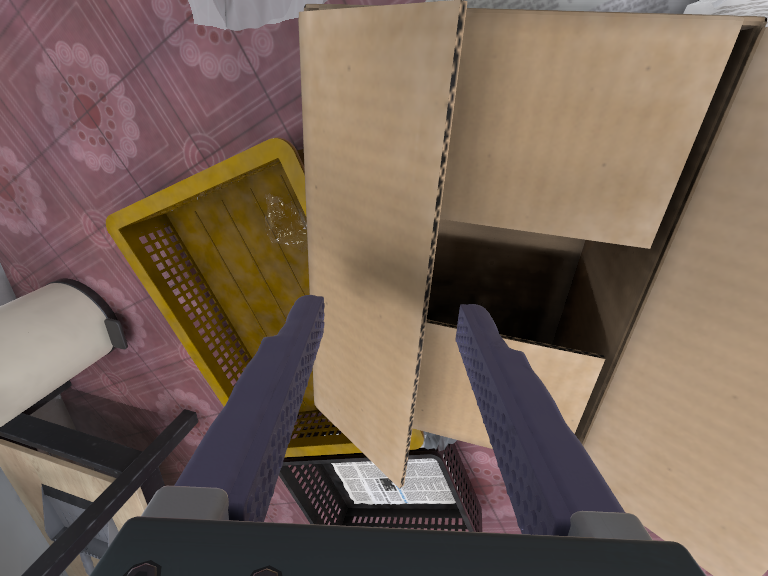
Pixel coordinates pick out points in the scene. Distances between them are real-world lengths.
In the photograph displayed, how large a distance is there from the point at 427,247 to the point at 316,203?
71 mm

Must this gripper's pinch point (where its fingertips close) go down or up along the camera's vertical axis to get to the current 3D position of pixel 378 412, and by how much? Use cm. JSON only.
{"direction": "down", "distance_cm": 5.4}

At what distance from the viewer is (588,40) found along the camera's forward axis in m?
0.145

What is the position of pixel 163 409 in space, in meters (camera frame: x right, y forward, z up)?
(-0.705, 1.272, -0.389)

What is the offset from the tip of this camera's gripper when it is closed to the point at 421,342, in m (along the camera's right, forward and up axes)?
(0.013, 0.005, -0.011)

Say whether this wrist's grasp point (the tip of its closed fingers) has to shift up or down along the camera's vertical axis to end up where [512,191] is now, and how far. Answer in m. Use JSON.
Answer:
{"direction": "up", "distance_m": 0.055}

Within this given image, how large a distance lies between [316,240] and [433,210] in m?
0.080

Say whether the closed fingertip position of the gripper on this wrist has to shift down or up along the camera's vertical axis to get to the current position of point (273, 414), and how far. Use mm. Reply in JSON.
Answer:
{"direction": "down", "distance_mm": 17}

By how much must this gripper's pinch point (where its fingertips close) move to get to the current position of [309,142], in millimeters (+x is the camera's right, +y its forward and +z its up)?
(-37, 16, 80)

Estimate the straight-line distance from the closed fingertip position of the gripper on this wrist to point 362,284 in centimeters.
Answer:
2.8

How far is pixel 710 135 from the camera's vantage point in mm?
149

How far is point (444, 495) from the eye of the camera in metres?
1.081

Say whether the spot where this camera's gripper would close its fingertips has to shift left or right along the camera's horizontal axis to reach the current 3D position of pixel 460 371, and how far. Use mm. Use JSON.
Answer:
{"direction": "right", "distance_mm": 41}

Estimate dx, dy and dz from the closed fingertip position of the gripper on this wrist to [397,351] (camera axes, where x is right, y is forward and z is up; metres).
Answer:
(0.003, 0.016, -0.017)

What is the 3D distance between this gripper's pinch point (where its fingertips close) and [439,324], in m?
0.059

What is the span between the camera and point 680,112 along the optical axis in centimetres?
14.7

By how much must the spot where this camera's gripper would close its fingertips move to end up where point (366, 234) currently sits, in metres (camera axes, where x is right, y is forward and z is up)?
(-0.011, 0.007, 0.036)

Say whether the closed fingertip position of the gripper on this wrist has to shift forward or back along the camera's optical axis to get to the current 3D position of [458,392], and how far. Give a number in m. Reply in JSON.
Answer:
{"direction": "forward", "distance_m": 0.068}

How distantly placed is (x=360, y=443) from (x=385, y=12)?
0.694ft

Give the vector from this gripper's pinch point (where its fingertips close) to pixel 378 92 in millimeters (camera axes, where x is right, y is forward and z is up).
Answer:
(-5, -23, 84)
